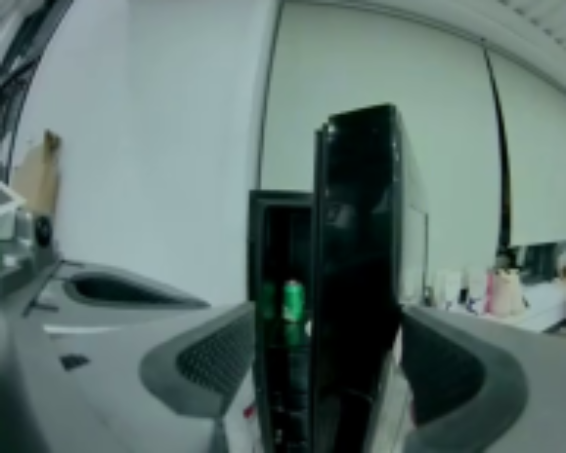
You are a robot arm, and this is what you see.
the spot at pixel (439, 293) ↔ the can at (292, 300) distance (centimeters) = 113.8
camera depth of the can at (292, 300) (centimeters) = 64.9
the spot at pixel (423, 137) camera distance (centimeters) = 110.1
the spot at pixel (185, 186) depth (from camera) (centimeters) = 105.5
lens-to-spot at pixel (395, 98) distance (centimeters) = 109.2
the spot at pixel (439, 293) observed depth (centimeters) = 113.3
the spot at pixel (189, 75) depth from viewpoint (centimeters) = 101.7
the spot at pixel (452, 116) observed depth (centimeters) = 106.1
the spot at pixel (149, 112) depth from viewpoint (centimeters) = 103.1
